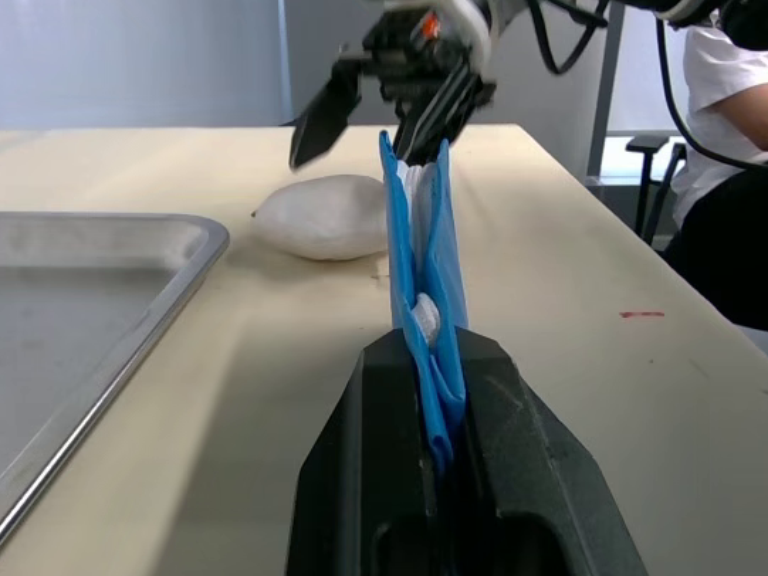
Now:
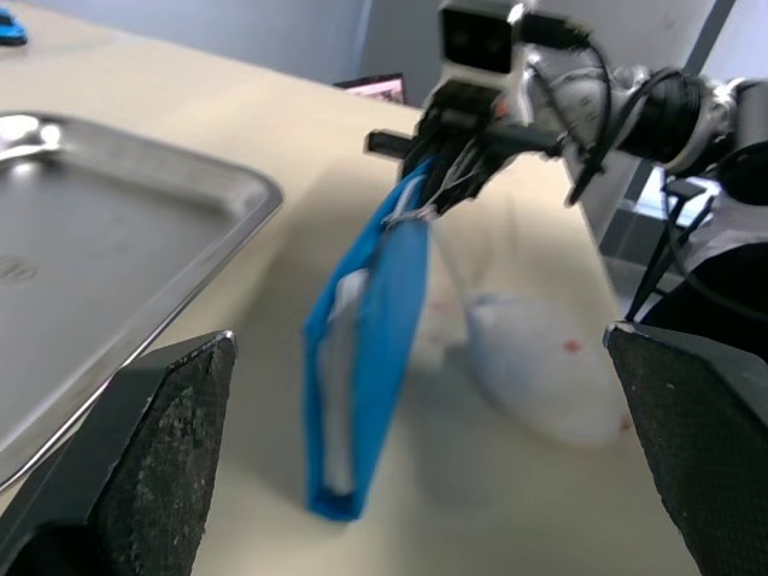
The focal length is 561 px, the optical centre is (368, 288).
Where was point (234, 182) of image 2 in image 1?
[167, 233]
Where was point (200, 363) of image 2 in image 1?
on the gripper
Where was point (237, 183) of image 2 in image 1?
[171, 234]
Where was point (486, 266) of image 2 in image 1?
[486, 249]
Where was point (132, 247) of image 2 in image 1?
[50, 338]
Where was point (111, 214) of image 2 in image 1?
[22, 308]
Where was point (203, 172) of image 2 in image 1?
[128, 232]
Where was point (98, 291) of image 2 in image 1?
[5, 404]
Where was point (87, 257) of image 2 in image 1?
out of view
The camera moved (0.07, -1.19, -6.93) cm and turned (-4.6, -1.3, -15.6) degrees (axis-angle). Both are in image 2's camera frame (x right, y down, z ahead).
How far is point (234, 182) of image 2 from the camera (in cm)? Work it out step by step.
Same point in image 1: (167, 233)
Lens distortion: small
Corrected for the turn = (167, 233) rotated by (4.6, 1.3, 15.6) degrees = (207, 137)
Shift in y = 137 - 182 = -45 px
Pixels from centre = 137 - 288 = -151 px
Depth = (focal length × move down - pixels from centre × move ahead) / shift = (561 × (-1.19) - (-151) × (-6.93)) / (-45) = (-667.59 - 1046.43) / (-45) = -1714.02 / (-45) = 38.1 cm
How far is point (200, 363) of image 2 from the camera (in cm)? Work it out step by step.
Same point in image 1: it moves with the camera, so can't triangulate
Depth ≈ 8.7 cm
